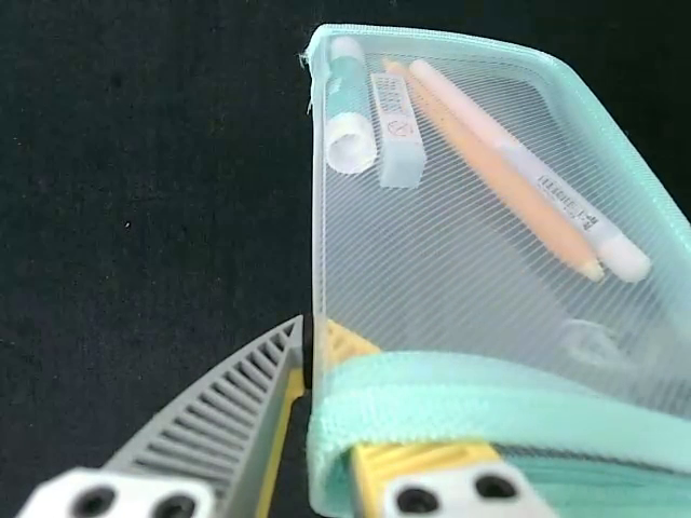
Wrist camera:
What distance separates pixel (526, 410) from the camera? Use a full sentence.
Measured from the camera, pixel (526, 410) is 9.6 centimetres away.

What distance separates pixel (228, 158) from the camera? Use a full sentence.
Measured from the camera, pixel (228, 158) is 26.4 centimetres away.

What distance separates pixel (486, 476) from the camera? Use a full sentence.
Measured from the camera, pixel (486, 476) is 7.7 centimetres away.

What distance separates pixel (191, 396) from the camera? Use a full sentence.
Measured from the camera, pixel (191, 396) is 10.0 centimetres away.

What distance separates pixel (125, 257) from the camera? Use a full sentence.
Measured from the camera, pixel (125, 257) is 27.1 centimetres away.

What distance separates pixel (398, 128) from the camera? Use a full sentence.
Measured from the camera, pixel (398, 128) is 21.8 centimetres away.

